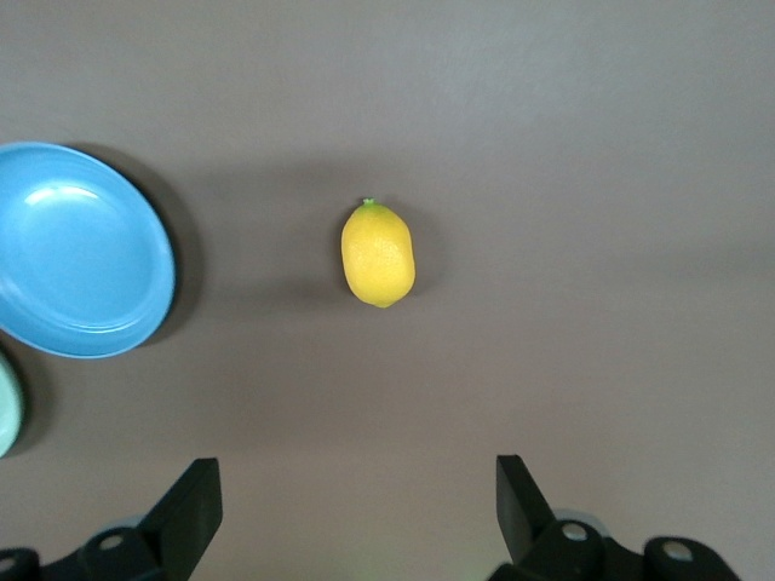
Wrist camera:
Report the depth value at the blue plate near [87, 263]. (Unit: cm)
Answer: about 43.3 cm
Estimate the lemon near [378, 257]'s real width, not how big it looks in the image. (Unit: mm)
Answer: about 55 mm
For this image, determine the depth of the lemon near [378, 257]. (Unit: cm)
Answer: about 37.3 cm
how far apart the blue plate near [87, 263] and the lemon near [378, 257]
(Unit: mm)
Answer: about 279 mm
